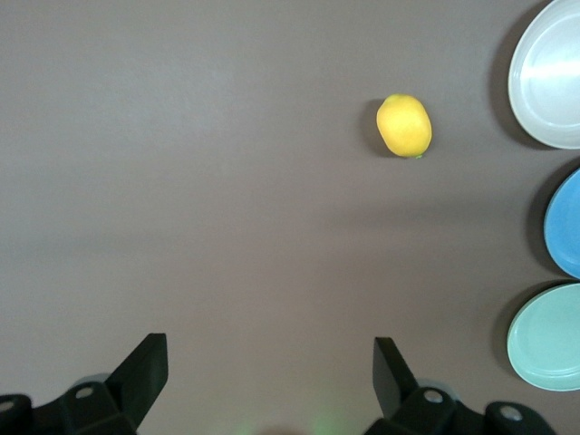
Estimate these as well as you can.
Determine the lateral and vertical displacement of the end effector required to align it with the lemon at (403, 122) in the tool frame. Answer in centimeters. right 14.8; up 16.0
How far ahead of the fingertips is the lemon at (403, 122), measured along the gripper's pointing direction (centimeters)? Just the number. 28.6
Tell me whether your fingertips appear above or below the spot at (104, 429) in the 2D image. above
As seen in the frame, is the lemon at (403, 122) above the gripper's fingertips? yes
